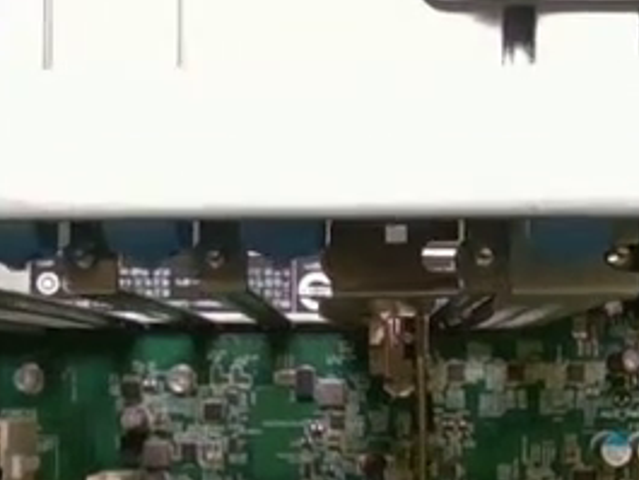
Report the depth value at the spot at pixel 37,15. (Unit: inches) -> ~11.4 inches
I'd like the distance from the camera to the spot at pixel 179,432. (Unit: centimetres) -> ~25.3 centimetres
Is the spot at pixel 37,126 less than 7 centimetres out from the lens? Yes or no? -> no
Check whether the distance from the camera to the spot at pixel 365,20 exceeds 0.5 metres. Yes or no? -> no
